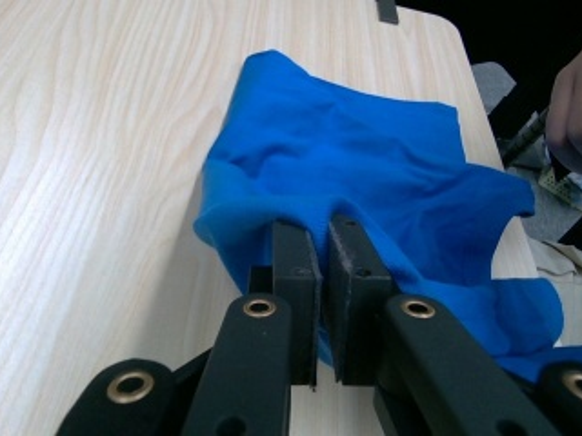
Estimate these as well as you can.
Operator: Okay, how far behind pixel 442,322 does pixel 102,277 sit? Report lengths in inches.
Robot: Approx. 5.5 inches.
Operator: How far do you reckon pixel 100,306 is from pixel 442,322? Report lengths in inches.
Robot: Approx. 7.2 inches.
Operator: In this picture, how far from the camera is pixel 271,40? Report lengths in inches.
Robot: Approx. 13.8 inches.
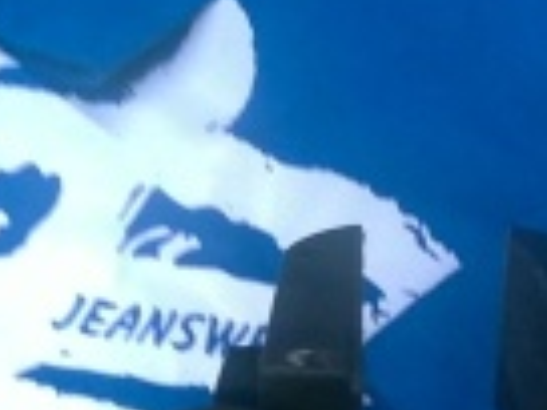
Operator: How far do you reckon pixel 150,275 is from pixel 138,395? Report lengths in inches.
Robot: Approx. 0.9 inches.
Operator: In this picture, how far from the camera is pixel 404,50? Report lengths in inches.
Robot: Approx. 6.9 inches.
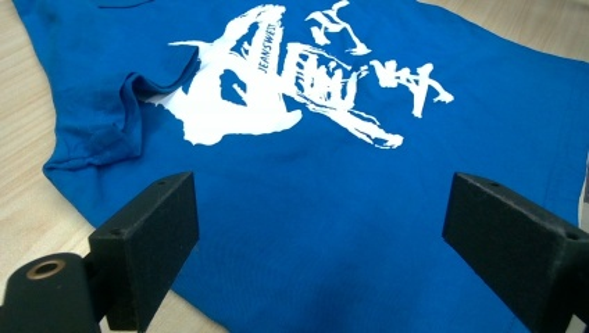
Operator: How far do you reckon pixel 409,179 is from pixel 322,178? Report lengths in inches.
Robot: Approx. 2.1 inches.
Operator: In this picture, how far from the camera is pixel 417,301? Report lengths in inches.
Robot: Approx. 5.7 inches.
